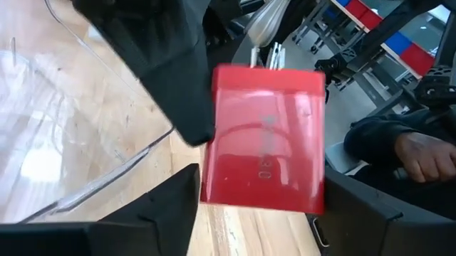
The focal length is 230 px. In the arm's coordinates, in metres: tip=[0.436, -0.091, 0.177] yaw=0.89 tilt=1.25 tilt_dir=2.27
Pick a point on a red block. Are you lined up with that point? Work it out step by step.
Red block: at (265, 139)
Going straight down, the gripper lands at: (251, 170)
Offset right in the picture ≈ -0.008 m, ignoring height (the point only appears right of the landing spot because of the viewpoint)
Offset up in the picture ≈ -0.001 m
Picture right, in the arm's axes = (cos(yaw), sin(yaw)) = (cos(0.89), sin(0.89)) = (0.629, 0.777)
Picture up, in the arm's axes = (-sin(yaw), cos(yaw)) = (-0.777, 0.629)
Move = offset right × picture right + offset up × picture up = -0.008 × (0.629, 0.777) + (-0.001) × (-0.777, 0.629) = (-0.004, -0.007) m
Goal = tip + move = (0.436, -0.091) + (-0.004, -0.007) = (0.432, -0.098) m
Length of the move = √((-0.004)² + (-0.007)²) = 0.008 m
Lined up (within 0.02 m)? 0.008 < 0.02, so yes
